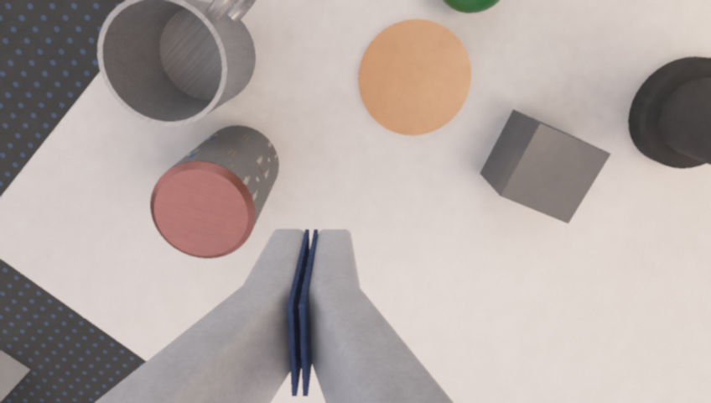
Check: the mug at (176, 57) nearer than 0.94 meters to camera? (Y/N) Y
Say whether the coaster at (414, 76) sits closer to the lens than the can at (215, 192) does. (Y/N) N
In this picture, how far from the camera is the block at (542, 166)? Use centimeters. ~35.8 centimeters
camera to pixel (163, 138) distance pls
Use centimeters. ~40.8 centimeters
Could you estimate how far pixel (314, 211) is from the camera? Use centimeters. ~43.3 centimeters
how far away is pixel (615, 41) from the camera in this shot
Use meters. ~0.387 meters
